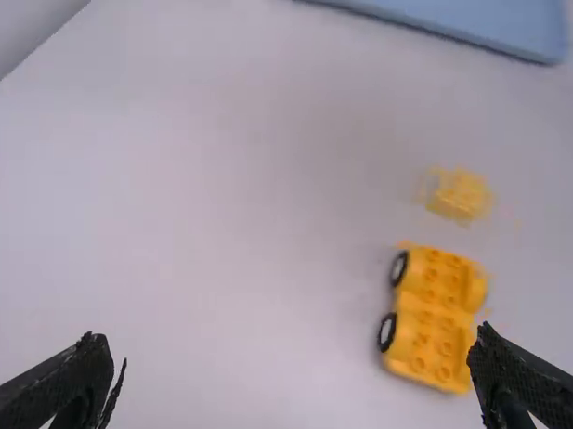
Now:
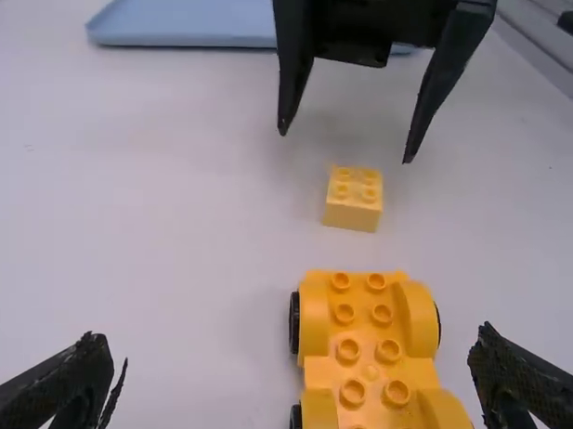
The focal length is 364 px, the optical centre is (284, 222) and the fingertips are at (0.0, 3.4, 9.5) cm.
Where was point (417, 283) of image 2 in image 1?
[481, 270]
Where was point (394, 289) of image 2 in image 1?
[465, 269]
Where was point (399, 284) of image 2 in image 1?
[468, 267]
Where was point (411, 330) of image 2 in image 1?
[468, 296]
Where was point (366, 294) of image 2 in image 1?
[447, 267]
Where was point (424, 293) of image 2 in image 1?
[483, 278]
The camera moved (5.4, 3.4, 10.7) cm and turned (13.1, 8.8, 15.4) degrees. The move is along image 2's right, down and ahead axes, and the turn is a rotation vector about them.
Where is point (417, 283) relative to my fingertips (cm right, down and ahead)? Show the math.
Same point in image 1: (481, 270)
Lens distortion: small
With the camera's turn undone = (481, 270) rotated by (-13.1, -8.8, -15.4) degrees = (437, 305)
Parallax in y = 305 - 283 = 22 px
Pixels from centre = 305 - 222 = 83 px
Depth = (focal length * move down - pixels from centre * move ahead) / parallax = (364 * 3.4 - 83 * 10.7) / 22 = (1237.6 - 888.1) / 22 = 349.5 / 22 = 15.9 cm
Right of the camera = (x - centre x) * depth / focal length = (417 - 284) * 15.9 / 364 = 5.8 cm
Down from the camera = (y - centre y) * depth / focal length = (283 - 222) * 15.9 / 364 = 2.7 cm
Offset = (right, down, depth) - fingertips = (5.8, 2.7, 15.9) - (0.0, 3.4, 9.5) = (5.8, -0.7, 6.4) cm
Between the fingers? no
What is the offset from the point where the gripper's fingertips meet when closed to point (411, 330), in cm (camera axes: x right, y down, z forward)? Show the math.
Same point in image 1: (468, 296)
Lens distortion: small
With the camera's turn undone = (468, 296) rotated by (-13.1, -8.8, -15.4) degrees = (435, 334)
Parallax in x = 435 - 411 = 24 px
Pixels from centre = 435 - 284 = 151 px
Depth = (focal length * move right - pixels from centre * move ahead) / parallax = (364 * 5.4 - 151 * 10.7) / 24 = (1965.6 - 1615.7) / 24 = 349.9 / 24 = 14.6 cm
Right of the camera = (x - centre x) * depth / focal length = (411 - 284) * 14.6 / 364 = 5.1 cm
Down from the camera = (y - centre y) * depth / focal length = (330 - 222) * 14.6 / 364 = 4.3 cm
Offset = (right, down, depth) - fingertips = (5.1, 4.3, 14.6) - (0.0, 3.4, 9.5) = (5.1, 0.9, 5.1) cm
Between the fingers? no
